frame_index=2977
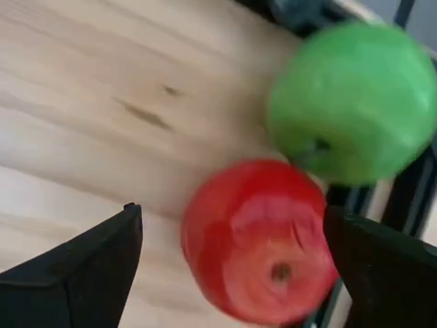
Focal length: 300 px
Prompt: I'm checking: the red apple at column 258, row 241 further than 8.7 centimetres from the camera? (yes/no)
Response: yes

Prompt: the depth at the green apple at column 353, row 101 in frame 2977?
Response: about 13.4 centimetres

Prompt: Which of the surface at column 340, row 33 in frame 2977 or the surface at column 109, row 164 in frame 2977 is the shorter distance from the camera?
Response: the surface at column 340, row 33 in frame 2977

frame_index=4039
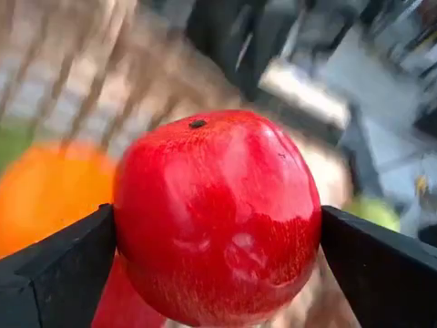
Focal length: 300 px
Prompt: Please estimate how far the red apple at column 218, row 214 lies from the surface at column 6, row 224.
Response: about 16.1 centimetres

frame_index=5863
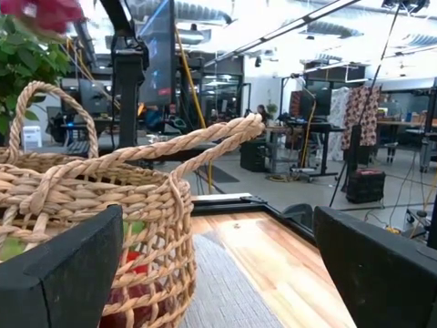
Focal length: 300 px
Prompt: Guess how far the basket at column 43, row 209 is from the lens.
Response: about 20.0 centimetres

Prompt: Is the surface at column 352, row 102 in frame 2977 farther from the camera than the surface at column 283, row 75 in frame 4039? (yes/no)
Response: no

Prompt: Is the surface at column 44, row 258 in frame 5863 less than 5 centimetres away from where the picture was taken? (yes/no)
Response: no

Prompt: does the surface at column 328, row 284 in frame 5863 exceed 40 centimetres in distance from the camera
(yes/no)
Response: yes

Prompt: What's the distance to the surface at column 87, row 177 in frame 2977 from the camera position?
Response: about 16.1 centimetres

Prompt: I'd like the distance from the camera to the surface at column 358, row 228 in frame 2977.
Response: about 8.7 centimetres

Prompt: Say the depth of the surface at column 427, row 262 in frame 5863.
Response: about 6.7 centimetres

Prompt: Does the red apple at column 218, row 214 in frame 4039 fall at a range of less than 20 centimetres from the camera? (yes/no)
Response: yes

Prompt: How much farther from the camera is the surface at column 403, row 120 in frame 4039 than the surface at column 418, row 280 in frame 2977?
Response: 338.0 centimetres

